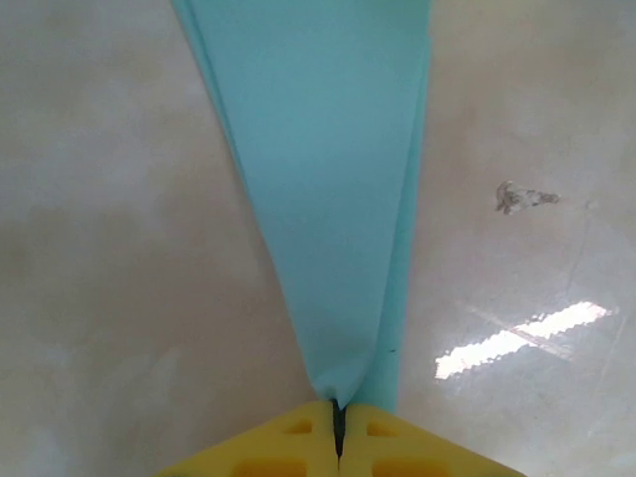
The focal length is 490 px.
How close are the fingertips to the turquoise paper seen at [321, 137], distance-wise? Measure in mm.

56mm

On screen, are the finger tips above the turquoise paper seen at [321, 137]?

no

